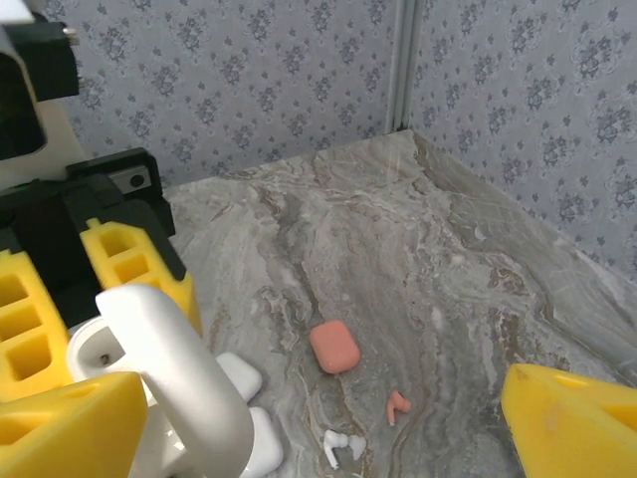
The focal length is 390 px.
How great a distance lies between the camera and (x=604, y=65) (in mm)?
475

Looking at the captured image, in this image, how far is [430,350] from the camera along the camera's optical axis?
0.435m

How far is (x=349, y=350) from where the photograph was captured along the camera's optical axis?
1.367ft

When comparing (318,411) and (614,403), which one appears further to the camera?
(318,411)

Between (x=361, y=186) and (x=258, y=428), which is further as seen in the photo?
(x=361, y=186)

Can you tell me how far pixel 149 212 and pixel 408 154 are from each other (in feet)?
2.216

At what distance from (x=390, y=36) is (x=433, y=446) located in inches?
28.69

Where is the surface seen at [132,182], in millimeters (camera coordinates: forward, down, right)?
(174, -25, -84)

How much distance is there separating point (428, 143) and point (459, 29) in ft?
0.691

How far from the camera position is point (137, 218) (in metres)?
0.146

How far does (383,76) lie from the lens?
32.30 inches

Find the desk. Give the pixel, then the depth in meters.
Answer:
(479, 259), 0.541 meters

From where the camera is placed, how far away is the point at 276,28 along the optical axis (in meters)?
0.672

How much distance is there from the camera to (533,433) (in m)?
0.083

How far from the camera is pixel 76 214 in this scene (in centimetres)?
13.9

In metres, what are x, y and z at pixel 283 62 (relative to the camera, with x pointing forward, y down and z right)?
(0.714, -0.327, -0.068)

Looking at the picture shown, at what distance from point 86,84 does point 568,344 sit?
0.760 m

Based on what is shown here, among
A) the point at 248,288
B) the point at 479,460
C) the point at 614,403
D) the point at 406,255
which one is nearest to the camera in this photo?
the point at 614,403

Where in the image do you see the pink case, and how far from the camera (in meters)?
(333, 348), 0.418 meters
